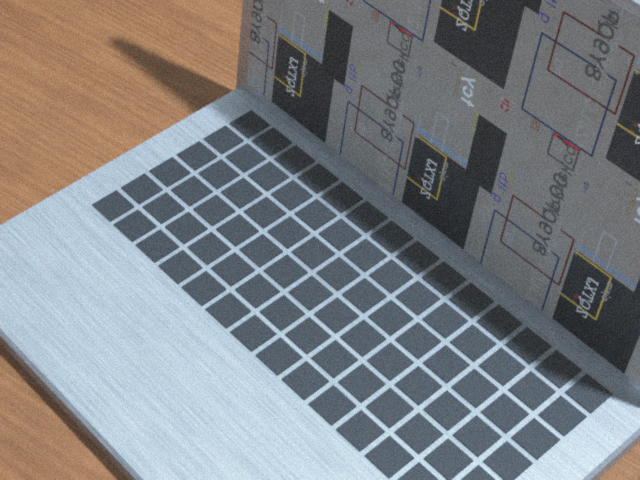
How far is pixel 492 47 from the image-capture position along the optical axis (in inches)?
23.52

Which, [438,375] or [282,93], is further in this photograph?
[282,93]

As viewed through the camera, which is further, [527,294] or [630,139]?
[527,294]

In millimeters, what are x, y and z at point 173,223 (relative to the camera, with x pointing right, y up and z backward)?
(-77, 9, -692)

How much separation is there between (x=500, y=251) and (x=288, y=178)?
130mm

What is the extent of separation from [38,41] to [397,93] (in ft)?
0.860

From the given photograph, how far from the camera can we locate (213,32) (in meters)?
0.817

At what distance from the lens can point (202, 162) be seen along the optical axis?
723mm

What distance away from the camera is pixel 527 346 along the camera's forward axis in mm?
643

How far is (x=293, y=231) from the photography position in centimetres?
69.0

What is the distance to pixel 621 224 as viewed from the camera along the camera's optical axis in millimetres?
584

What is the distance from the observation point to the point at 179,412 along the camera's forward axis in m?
0.615

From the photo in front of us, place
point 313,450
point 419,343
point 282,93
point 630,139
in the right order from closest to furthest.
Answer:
point 630,139 → point 313,450 → point 419,343 → point 282,93

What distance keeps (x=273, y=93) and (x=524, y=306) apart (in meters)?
0.191

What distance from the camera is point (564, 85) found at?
57.5cm

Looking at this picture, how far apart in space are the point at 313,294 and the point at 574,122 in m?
0.162

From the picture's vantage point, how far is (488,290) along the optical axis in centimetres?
66.7

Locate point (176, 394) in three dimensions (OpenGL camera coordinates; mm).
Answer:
(-68, -73, -621)

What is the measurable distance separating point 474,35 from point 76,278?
0.765 ft

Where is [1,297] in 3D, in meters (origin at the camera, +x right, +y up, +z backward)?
(-0.159, -0.029, -0.659)

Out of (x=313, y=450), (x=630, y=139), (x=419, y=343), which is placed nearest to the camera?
(x=630, y=139)

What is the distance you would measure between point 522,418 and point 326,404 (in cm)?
9.1
